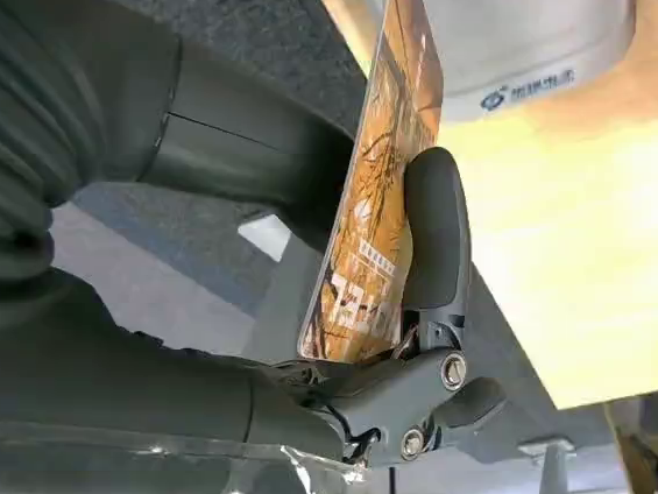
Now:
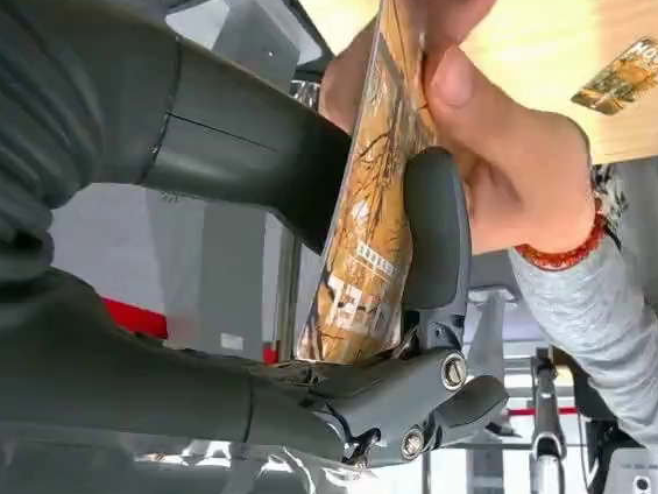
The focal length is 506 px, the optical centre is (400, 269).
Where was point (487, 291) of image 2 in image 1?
[546, 444]
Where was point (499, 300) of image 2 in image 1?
[559, 451]
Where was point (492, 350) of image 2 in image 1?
out of view
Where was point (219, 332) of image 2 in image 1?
out of view
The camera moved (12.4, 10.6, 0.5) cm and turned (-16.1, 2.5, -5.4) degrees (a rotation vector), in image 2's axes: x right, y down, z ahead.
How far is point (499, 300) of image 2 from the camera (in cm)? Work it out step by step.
Same point in image 1: (559, 451)
Lens distortion: small
Without the rotation = (559, 451) rotated by (16.1, -2.5, 5.4) degrees = (516, 312)
Parallax in x = 516 - 499 = 17 px
Pixels from centre = 516 - 400 = 116 px
Depth = (focal length · move right - pixels from centre · move ahead) / parallax = (506 · 12.4 - 116 · 0.5) / 17 = (6274.4 - 58) / 17 = 6216.4 / 17 = 365.7 cm
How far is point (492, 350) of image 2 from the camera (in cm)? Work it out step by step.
Same point in image 1: out of view, so can't triangulate
Estimated depth ≈ 356.9 cm
